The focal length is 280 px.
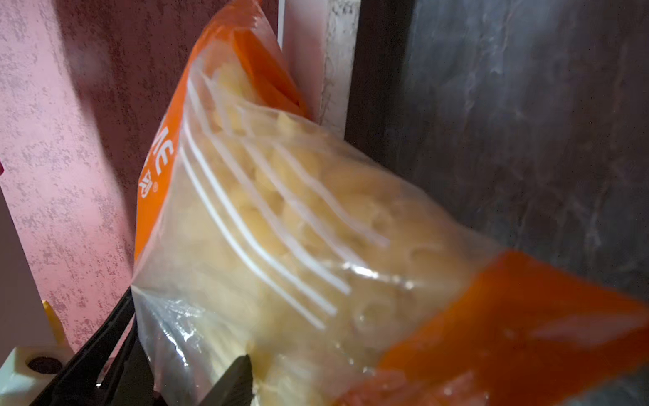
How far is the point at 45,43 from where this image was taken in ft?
1.166

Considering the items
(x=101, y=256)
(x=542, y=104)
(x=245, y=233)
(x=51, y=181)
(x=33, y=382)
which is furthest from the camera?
(x=101, y=256)

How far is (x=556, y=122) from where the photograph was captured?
3.77 inches

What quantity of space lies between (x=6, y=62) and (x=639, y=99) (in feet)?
1.855

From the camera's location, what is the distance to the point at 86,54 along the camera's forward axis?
36.9 centimetres

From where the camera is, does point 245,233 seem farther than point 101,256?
No

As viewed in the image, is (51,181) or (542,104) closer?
(542,104)

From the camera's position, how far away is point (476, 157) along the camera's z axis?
0.426 feet

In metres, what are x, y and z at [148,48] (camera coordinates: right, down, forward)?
(-0.232, -0.190, 0.382)

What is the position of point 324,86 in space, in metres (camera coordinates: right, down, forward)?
(0.000, -0.053, 0.139)

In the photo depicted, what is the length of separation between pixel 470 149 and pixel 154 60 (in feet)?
1.388

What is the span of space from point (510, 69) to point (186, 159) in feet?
0.422

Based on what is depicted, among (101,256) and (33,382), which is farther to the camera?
(101,256)

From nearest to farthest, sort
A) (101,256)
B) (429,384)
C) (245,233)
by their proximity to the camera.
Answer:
(429,384) < (245,233) < (101,256)

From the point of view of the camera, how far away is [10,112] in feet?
1.240

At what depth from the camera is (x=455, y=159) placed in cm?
14.2

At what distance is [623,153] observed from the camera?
0.078m

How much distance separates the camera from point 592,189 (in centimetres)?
8.6

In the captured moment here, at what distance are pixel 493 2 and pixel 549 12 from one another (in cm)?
2.9

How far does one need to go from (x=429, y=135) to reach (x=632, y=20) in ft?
0.293

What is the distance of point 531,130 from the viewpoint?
0.342 feet

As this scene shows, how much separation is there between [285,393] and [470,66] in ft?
0.488

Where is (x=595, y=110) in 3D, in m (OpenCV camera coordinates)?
(0.084, -0.027, 0.085)
